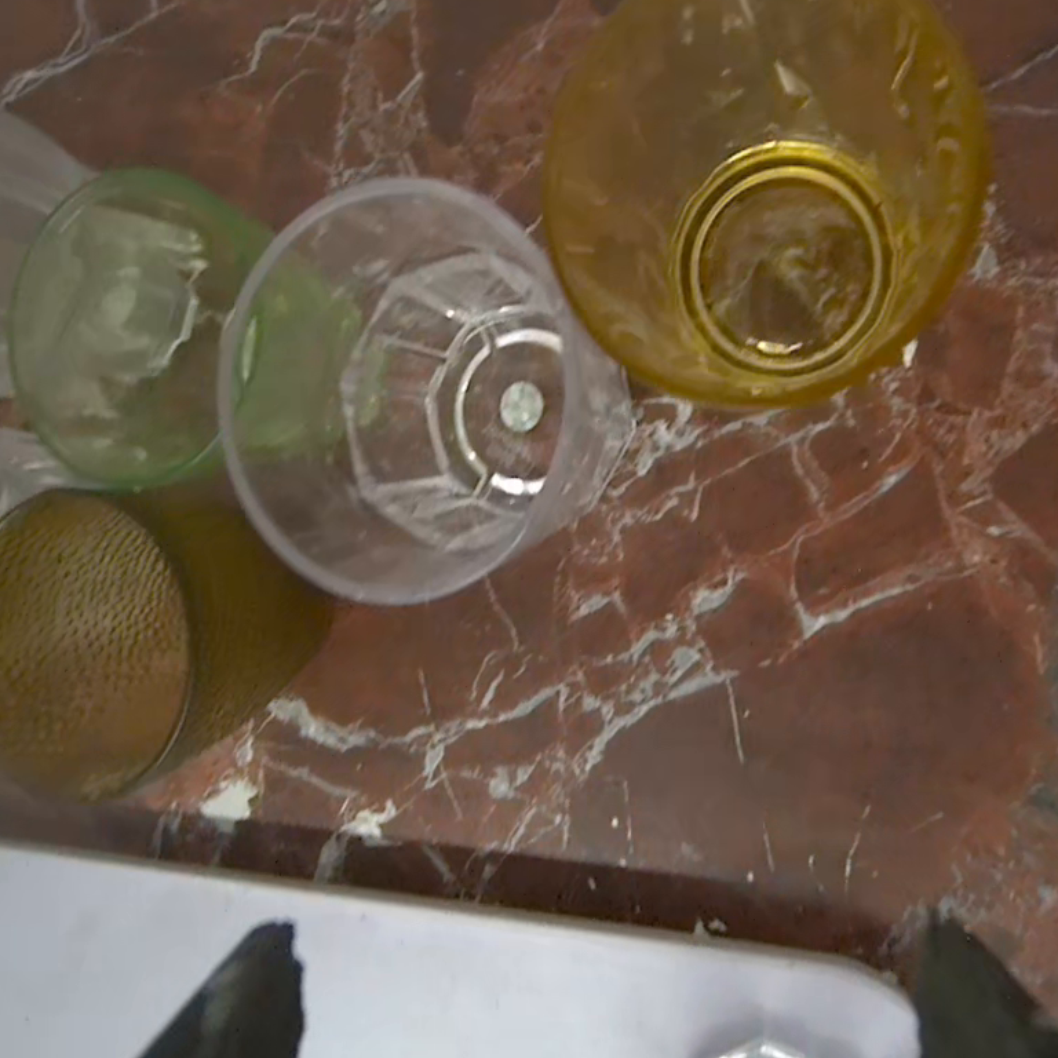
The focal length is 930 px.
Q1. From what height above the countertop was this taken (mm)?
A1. 268 millimeters

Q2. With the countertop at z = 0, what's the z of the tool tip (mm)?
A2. 176 millimeters

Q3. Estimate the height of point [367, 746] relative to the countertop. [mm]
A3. 0 millimeters

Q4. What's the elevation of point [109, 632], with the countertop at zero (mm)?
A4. 78 millimeters

